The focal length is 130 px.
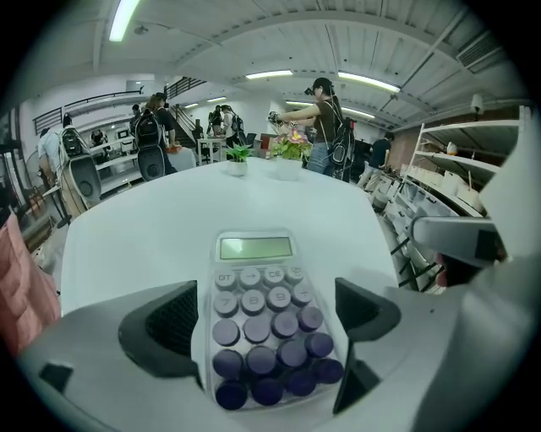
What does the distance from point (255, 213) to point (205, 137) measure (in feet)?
13.057

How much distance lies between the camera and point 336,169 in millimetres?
1089

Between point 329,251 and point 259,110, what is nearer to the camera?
point 329,251

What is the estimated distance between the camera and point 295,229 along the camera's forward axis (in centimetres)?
20.9

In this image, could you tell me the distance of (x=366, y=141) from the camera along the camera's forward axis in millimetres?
4557

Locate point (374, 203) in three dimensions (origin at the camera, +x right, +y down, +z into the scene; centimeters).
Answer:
(224.9, -29.7, 223.6)

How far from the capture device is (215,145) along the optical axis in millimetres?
3361

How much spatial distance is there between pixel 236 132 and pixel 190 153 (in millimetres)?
1235

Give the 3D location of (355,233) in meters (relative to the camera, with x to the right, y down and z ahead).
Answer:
(0.171, 0.031, 0.222)

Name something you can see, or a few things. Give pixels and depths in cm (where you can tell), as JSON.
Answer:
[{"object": "calculator", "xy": [263, 321]}, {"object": "table", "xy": [317, 197], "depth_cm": 33.2}]

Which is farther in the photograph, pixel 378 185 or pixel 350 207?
pixel 378 185

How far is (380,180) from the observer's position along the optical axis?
2486 millimetres

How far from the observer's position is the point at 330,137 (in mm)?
979

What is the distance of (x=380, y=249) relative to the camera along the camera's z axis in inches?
7.51

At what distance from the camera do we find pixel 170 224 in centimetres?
17.6

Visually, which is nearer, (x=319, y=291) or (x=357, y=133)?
(x=319, y=291)

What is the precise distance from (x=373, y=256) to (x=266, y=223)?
19.1cm

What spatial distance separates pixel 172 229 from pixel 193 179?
228 millimetres
